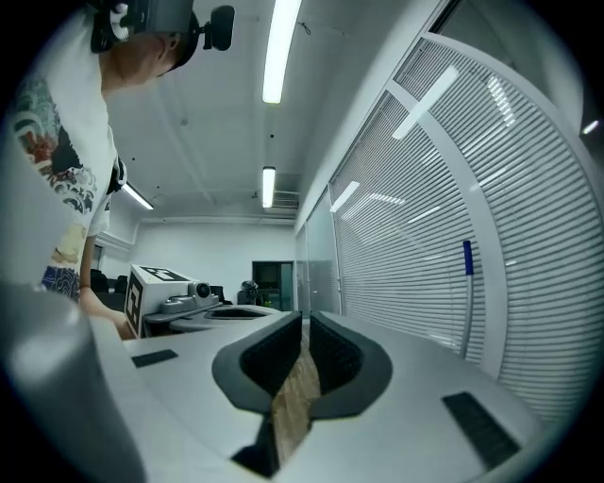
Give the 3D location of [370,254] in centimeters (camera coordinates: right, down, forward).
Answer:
(49.5, 10.8, 101.4)

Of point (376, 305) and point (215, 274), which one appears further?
point (215, 274)

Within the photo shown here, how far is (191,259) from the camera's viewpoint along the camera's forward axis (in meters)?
3.357

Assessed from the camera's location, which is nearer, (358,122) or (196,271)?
(358,122)

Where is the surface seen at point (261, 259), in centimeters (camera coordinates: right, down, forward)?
(-124.1, 57.4, 395.8)

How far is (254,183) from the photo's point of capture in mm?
3471

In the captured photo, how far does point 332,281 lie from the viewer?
5.314 feet

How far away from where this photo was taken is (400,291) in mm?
715

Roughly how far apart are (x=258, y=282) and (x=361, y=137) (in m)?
4.055

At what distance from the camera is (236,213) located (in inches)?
154.37

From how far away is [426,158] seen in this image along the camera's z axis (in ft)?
1.759

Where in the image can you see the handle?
[470,291]

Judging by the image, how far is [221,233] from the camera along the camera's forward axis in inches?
149.64

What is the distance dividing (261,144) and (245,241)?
2.616m

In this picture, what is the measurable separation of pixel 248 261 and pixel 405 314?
3862 mm

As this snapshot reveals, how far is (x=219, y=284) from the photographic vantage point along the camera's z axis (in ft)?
11.299

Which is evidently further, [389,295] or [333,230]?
[333,230]

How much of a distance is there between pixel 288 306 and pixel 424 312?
3.976m
